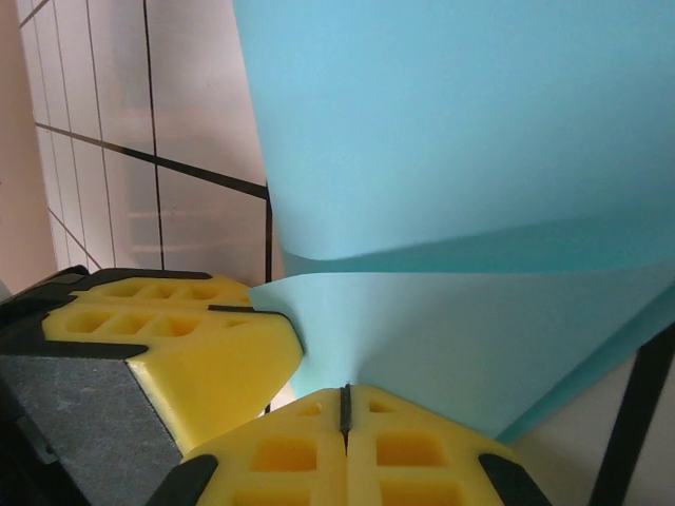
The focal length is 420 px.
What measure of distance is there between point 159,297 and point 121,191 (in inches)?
6.00

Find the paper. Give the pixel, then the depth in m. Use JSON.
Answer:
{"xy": [454, 317], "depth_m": 0.079}

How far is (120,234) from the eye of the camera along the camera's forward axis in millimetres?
268

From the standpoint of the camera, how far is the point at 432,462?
70mm

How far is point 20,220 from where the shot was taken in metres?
0.526

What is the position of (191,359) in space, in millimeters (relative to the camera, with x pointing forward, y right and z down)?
(95, -33, 23)

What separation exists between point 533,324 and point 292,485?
46 millimetres

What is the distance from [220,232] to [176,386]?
0.074m

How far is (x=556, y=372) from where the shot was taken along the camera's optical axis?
0.224 feet

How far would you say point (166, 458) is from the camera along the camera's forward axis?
0.098m

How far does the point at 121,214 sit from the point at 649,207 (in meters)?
0.269

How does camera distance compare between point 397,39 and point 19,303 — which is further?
point 19,303

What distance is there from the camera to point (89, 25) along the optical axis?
247 mm

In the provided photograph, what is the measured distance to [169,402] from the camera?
92 millimetres

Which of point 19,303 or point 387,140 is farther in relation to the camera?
point 19,303

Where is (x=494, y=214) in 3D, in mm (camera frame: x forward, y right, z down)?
(74, 28, -8)

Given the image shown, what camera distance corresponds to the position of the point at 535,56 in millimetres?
64

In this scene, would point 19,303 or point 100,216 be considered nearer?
point 19,303
